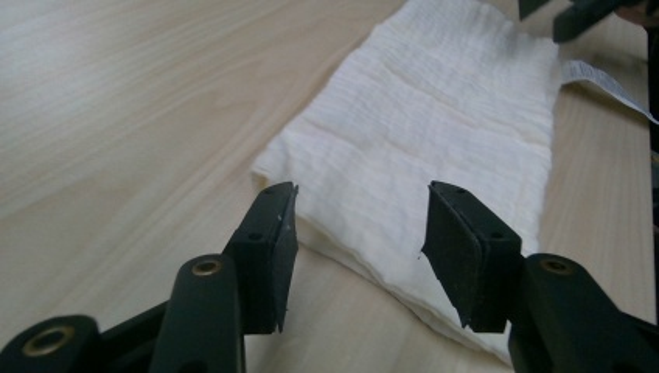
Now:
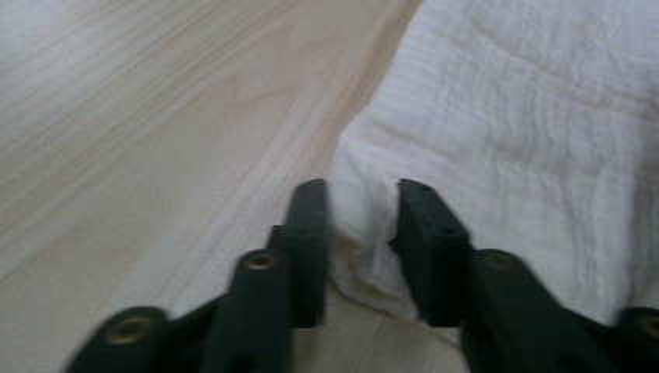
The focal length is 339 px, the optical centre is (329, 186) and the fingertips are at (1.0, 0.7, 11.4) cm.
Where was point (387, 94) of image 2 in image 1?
[317, 103]
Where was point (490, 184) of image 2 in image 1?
[384, 166]
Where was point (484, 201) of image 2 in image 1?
[378, 177]
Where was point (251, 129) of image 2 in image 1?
[221, 125]
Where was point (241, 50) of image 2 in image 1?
[222, 75]
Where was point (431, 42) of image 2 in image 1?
[353, 76]
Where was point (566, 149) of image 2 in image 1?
[445, 150]
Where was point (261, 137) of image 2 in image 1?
[228, 131]
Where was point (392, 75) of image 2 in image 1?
[322, 93]
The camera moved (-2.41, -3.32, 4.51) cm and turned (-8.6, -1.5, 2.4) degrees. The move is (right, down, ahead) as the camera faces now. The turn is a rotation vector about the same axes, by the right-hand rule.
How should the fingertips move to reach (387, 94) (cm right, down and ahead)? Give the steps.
Match in image 1: (317, 103)
Lens distortion: small
Corrected for the turn = (317, 103) rotated by (8.6, 1.5, -2.4) degrees = (321, 47)
Shift in x = 321 − 387 = -66 px
Pixels from centre = 321 − 329 = -8 px
Depth = (focal length × move right − pixels from centre × move ahead) / shift = (339 × (-2.41) − (-8) × 4.51) / (-66) = (-816.99 − (-36.08)) / (-66) = -780.91 / (-66) = 11.8 cm
Right of the camera = (x − centre x) × depth / focal length = (387 − 329) × 11.8 / 339 = 2.0 cm
Down from the camera = (y − centre y) × depth / focal length = (94 − 186) × 11.8 / 339 = -3.2 cm
From the fingertips = (right, down, depth) − fingertips = (2.0, -3.2, 11.8) − (1.0, 0.7, 11.4) = (1.0, -3.9, 0.4) cm
Would the fingertips close on that exact spot? no
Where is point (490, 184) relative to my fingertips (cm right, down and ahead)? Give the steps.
Match in image 1: (384, 166)
Lens distortion: small
Corrected for the turn = (384, 166) rotated by (8.6, 1.5, -2.4) degrees = (392, 111)
Shift in x = 392 − 490 = -98 px
Pixels from centre = 392 − 329 = 63 px
Depth = (focal length × move right − pixels from centre × move ahead) / shift = (339 × (-2.41) − 63 × 4.51) / (-98) = (-816.99 − 284.13) / (-98) = -1101.12 / (-98) = 11.2 cm
Right of the camera = (x − centre x) × depth / focal length = (490 − 329) × 11.2 / 339 = 5.3 cm
Down from the camera = (y − centre y) × depth / focal length = (184 − 186) × 11.2 / 339 = -0.1 cm
From the fingertips = (right, down, depth) − fingertips = (5.3, -0.1, 11.2) − (1.0, 0.7, 11.4) = (4.3, -0.8, -0.2) cm
Would the fingertips close on that exact spot? maybe
